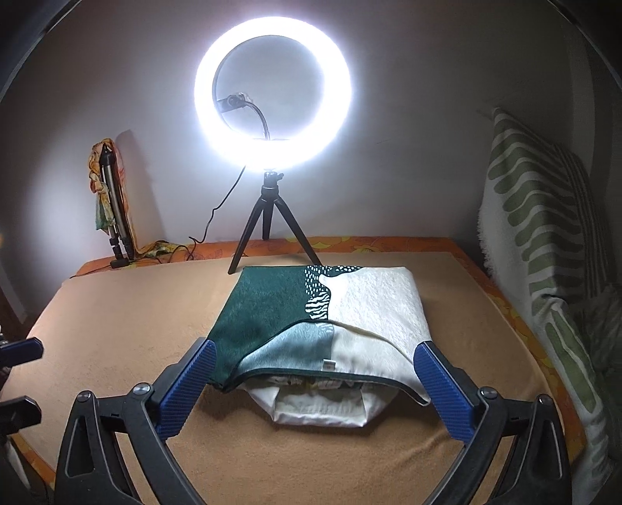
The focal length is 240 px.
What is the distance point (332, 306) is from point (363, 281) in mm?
73

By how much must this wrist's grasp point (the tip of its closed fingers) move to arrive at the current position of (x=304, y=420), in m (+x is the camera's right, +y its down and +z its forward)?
(-0.007, 0.126, 0.081)

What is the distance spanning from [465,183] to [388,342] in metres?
0.582

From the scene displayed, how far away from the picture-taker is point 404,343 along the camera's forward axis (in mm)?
255

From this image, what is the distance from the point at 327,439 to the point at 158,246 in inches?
23.57

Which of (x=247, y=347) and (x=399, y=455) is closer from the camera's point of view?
(x=399, y=455)

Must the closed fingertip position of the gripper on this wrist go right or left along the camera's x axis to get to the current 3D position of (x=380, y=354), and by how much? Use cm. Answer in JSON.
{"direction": "right", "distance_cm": 7.7}

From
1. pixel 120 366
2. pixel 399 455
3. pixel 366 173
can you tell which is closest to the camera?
pixel 399 455

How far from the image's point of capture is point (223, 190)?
518mm

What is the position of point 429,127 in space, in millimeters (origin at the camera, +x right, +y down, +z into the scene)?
(304, -353, 475)

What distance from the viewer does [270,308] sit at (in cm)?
30.4

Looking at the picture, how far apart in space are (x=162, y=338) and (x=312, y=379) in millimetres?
245

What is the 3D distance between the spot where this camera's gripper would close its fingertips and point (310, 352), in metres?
0.131

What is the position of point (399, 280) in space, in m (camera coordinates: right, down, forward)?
(0.136, 0.023, 0.347)

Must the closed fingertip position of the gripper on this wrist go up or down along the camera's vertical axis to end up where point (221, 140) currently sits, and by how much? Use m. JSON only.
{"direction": "up", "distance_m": 0.255}

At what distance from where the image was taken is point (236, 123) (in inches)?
15.09

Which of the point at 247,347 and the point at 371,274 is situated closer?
the point at 247,347

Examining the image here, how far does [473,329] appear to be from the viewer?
314 millimetres

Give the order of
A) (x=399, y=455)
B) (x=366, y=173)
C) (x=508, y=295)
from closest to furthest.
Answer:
(x=399, y=455), (x=508, y=295), (x=366, y=173)

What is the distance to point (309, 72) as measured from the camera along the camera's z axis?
34.8cm

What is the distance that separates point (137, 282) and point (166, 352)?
0.242 metres

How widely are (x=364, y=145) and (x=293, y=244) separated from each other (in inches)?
11.37

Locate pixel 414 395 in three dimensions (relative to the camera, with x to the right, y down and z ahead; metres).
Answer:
(0.110, 0.138, 0.207)

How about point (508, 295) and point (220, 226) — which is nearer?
point (508, 295)

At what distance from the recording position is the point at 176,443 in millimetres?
180

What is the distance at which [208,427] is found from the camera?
209 millimetres

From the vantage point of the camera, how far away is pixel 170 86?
34.0 centimetres
